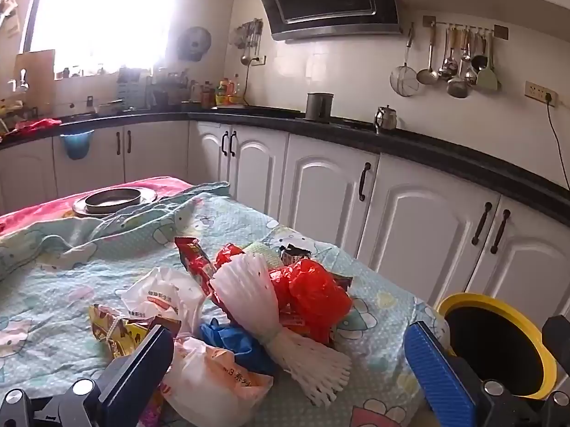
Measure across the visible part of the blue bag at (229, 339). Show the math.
Real size ≈ 7.2 cm
Edges: (203, 322), (276, 369)
Size in pixels = sqrt((276 - 203)^2 + (369 - 322)^2) = 87 px
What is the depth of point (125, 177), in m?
1.365
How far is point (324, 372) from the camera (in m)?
0.213
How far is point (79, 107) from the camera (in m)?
1.352
